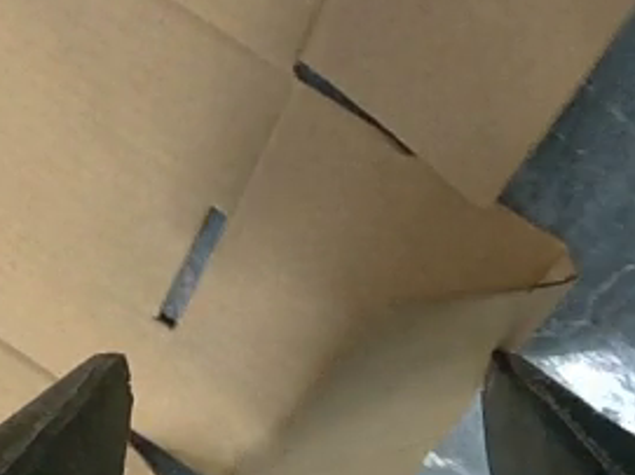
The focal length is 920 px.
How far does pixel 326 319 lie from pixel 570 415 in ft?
0.191

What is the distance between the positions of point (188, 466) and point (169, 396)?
0.057ft

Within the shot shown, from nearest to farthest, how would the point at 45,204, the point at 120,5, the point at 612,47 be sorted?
the point at 612,47 < the point at 120,5 < the point at 45,204

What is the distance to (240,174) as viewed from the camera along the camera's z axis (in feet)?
0.521

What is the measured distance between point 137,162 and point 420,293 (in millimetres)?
56

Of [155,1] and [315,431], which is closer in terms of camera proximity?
[155,1]

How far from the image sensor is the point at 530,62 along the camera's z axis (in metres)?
0.134

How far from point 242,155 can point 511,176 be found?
4.5 centimetres

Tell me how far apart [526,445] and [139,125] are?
0.282ft

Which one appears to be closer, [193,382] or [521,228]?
[521,228]

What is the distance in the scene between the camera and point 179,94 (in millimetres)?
157

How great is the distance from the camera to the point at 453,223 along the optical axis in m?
0.149

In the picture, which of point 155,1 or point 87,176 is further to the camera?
point 87,176

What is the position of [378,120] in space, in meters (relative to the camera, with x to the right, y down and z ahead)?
(0.010, -0.019, 0.146)

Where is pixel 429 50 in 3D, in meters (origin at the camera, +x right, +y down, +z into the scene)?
(0.017, -0.028, 0.138)

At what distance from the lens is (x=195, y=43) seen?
15.1 cm

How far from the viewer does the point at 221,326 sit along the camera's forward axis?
17.3 centimetres

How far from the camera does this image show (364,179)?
15.1 cm

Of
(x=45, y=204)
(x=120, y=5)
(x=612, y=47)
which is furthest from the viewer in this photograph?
(x=45, y=204)

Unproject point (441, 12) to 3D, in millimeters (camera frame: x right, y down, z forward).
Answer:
(18, -33, 135)

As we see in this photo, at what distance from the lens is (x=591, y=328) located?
0.151 meters

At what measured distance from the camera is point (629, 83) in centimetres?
13.2
